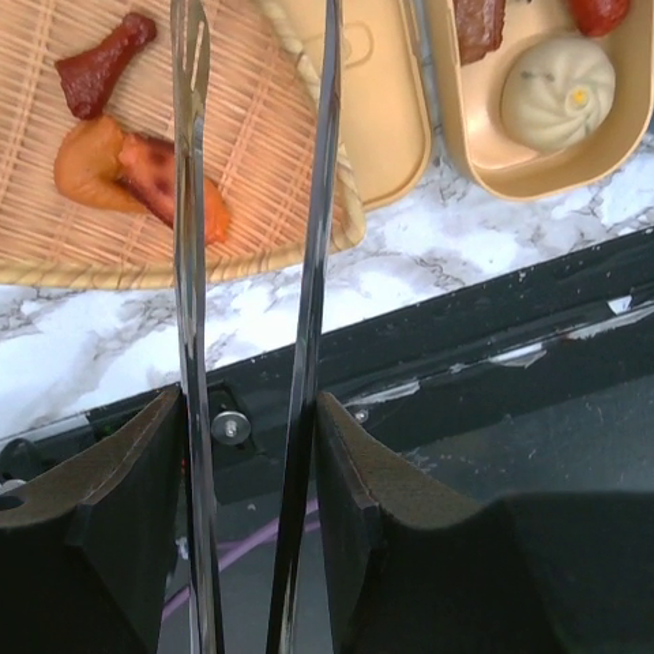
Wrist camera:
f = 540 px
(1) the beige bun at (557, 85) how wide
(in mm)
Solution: 57
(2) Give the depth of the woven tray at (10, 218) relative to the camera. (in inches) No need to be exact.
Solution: 12
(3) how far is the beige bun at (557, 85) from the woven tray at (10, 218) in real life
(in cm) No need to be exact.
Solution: 31
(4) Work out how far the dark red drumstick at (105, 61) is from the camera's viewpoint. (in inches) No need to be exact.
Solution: 11
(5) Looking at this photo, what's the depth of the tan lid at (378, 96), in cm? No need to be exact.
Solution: 31
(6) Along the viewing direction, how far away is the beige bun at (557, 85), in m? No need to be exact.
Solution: 0.28
